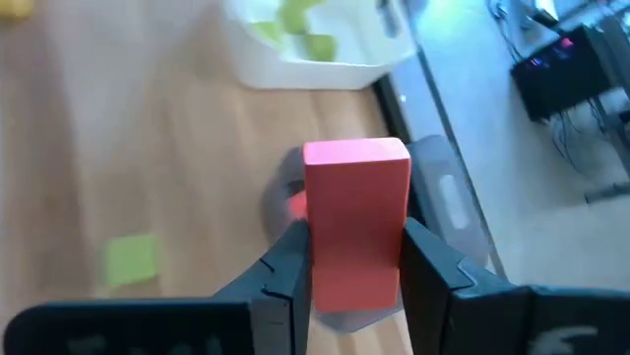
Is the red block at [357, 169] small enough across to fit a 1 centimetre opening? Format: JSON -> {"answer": false}
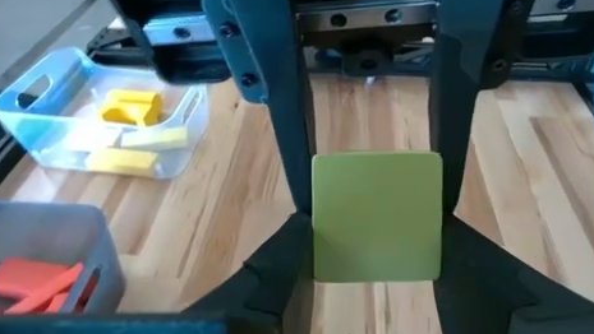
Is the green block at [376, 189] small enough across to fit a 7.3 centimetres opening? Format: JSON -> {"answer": true}
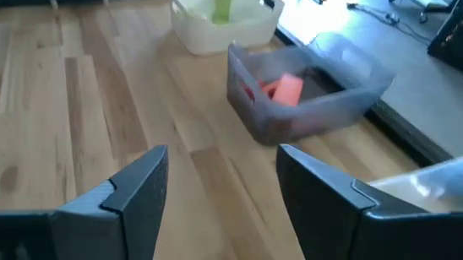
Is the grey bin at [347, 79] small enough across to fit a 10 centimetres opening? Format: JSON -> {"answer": false}
